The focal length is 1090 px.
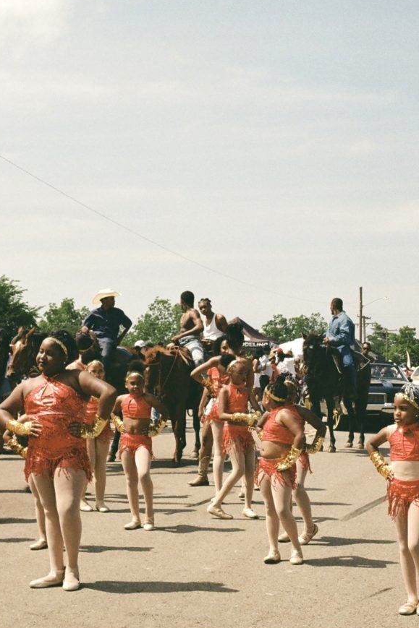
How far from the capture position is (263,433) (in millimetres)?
9494

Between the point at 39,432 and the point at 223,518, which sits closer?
the point at 39,432

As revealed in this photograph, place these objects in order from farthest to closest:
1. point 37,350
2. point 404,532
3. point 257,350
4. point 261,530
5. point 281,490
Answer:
1. point 257,350
2. point 37,350
3. point 261,530
4. point 281,490
5. point 404,532

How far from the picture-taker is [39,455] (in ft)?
26.7

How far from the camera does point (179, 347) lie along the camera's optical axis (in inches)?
713

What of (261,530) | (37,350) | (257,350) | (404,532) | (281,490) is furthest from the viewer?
(257,350)

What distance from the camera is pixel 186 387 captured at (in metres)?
18.2

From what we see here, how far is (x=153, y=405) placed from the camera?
10.8 m

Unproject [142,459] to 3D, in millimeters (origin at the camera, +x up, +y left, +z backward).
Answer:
(-1432, 659, -10673)

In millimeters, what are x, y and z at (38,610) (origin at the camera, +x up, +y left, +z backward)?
(-2047, 1178, -7534)

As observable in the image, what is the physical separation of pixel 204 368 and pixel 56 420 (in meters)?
5.11

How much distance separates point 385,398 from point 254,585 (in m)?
17.8

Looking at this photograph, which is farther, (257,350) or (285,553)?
(257,350)

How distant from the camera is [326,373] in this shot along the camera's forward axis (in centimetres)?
2010

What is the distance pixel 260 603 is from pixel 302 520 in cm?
399

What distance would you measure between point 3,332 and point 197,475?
13.9 ft

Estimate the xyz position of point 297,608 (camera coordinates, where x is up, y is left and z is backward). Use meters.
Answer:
(-2.08, -0.62, -7.70)

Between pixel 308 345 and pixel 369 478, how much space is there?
16.1 feet

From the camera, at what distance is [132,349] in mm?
19592

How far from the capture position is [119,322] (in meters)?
17.5

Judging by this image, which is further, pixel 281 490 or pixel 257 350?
pixel 257 350

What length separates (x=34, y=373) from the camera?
50.4 feet

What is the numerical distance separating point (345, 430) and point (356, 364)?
5.15 metres
